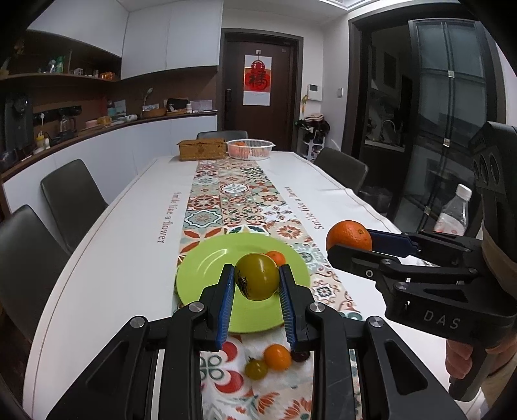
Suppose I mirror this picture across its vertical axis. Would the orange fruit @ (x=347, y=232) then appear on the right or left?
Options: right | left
left
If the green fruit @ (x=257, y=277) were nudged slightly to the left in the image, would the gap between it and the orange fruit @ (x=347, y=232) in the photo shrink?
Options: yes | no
no
